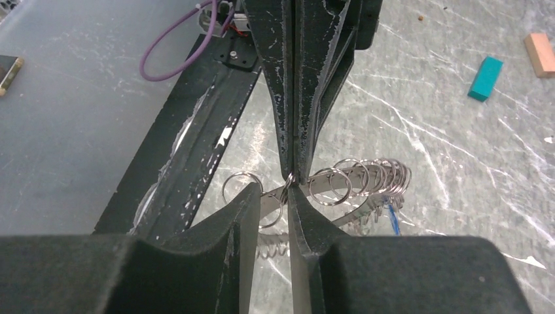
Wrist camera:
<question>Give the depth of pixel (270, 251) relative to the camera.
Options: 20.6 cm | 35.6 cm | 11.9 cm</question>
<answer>35.6 cm</answer>
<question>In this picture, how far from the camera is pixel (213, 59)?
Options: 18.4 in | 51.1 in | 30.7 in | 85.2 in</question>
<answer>18.4 in</answer>
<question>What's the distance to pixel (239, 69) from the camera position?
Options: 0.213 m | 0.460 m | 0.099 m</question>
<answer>0.460 m</answer>
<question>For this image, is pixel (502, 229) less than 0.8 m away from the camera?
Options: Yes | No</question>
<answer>Yes</answer>
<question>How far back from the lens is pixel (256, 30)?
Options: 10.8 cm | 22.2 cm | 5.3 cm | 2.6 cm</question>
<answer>10.8 cm</answer>
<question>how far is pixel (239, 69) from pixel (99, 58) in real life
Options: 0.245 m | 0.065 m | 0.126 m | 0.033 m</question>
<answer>0.245 m</answer>
